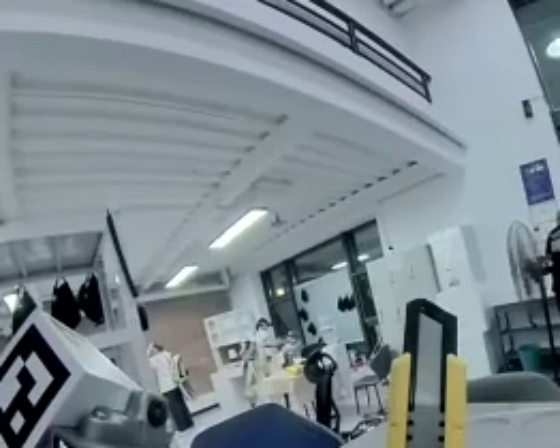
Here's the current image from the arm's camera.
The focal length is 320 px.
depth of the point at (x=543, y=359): 1951 millimetres.
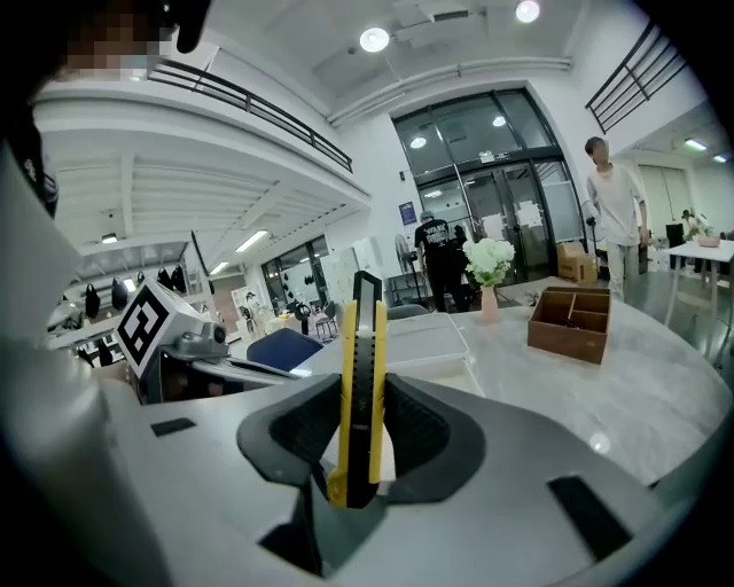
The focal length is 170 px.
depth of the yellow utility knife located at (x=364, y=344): 109 millimetres.
